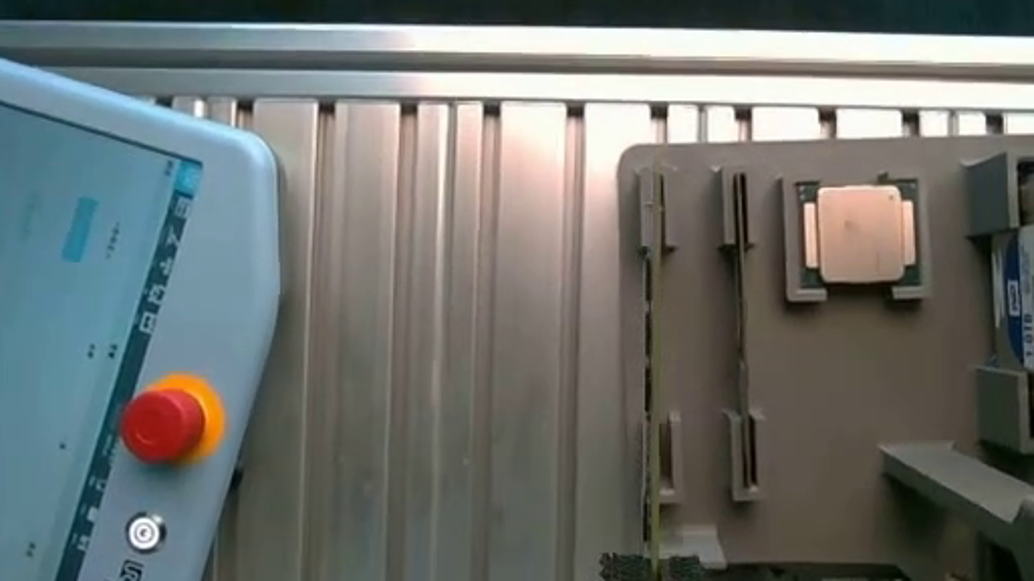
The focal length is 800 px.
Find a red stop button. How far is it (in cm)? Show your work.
Position in the image: (164, 422)
Edges: (162, 390), (162, 462)
Span in the image = 462 - 390 = 72 px
True span ≈ 2.9 cm
Depth = focal length · true span / span in the image = 800 · 2.9 / 72 = 32.2 cm
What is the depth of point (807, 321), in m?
0.364
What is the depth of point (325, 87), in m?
0.379
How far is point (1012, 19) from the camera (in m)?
1.247
